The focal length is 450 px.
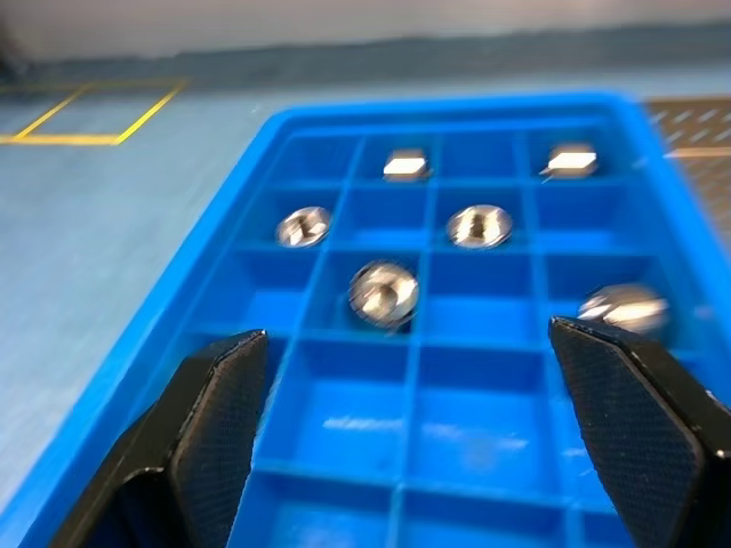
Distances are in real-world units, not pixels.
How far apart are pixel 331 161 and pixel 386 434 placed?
0.694 feet

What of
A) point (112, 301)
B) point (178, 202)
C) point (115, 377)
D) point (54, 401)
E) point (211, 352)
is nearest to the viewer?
point (211, 352)

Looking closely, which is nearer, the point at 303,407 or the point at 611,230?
the point at 303,407

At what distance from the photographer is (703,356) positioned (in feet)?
0.542

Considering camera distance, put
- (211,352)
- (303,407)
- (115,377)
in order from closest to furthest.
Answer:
(211,352) < (115,377) < (303,407)

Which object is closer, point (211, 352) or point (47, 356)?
point (211, 352)

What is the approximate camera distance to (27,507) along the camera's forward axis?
0.457 ft

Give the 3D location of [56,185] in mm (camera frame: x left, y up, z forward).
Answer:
(303, 89, 441)

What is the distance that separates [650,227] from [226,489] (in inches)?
8.68

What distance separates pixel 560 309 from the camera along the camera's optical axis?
0.235 meters

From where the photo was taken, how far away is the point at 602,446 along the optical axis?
8.4cm

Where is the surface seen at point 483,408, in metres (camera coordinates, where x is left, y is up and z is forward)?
(-0.052, -0.058, 0.197)

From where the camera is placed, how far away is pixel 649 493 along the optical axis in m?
0.070

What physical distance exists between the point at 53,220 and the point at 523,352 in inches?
15.95

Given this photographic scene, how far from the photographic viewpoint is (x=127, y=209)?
39.0 cm

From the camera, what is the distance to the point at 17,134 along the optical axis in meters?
0.555

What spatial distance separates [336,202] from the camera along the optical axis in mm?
298

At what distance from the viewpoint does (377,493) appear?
0.157m

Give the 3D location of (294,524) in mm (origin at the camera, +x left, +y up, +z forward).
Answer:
(27, -96, 173)

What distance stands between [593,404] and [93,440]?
159mm

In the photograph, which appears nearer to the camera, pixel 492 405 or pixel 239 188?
pixel 492 405

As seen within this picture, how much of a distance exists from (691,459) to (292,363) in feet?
0.516

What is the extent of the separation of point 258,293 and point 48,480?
0.142 metres
